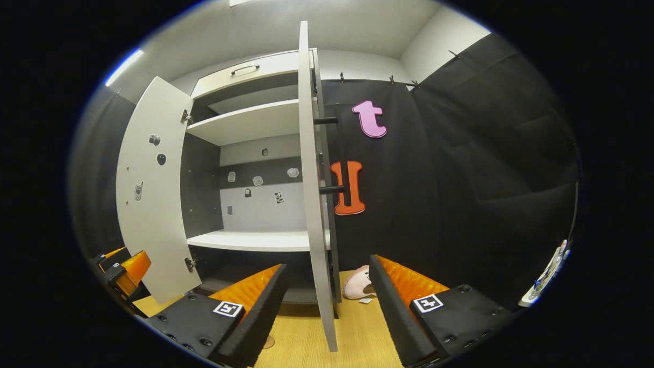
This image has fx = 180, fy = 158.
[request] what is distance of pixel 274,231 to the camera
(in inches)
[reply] 24.8
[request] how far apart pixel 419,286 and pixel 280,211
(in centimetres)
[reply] 65.4
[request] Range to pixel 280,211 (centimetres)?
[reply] 68.0
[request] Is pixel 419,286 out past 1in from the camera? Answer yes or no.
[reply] Yes
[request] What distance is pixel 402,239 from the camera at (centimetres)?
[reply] 78.3
